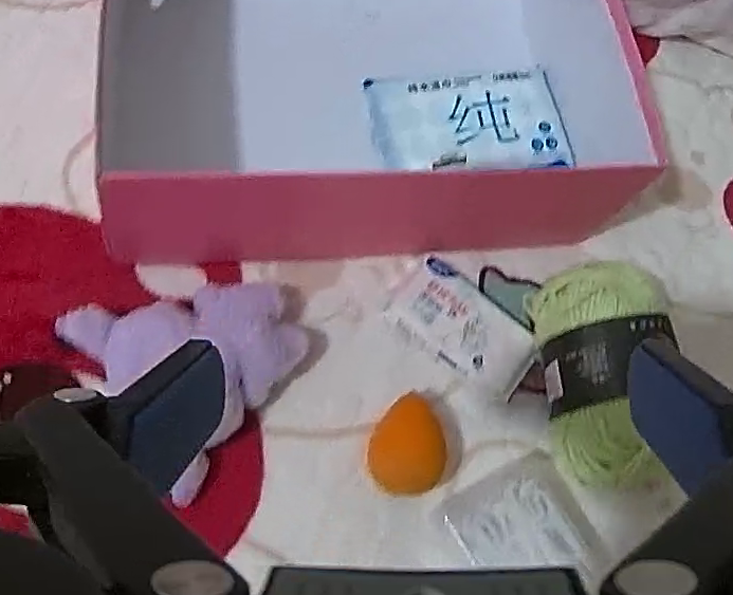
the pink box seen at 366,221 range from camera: 15.7 inches.
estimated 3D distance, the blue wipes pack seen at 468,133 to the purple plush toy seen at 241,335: 7.5 inches.
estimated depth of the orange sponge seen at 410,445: 15.8 inches.
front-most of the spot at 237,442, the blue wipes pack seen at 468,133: The spot at 237,442.
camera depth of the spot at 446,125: 18.7 inches.
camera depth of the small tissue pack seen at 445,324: 17.1 inches.
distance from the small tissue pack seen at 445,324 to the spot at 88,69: 10.6 inches.
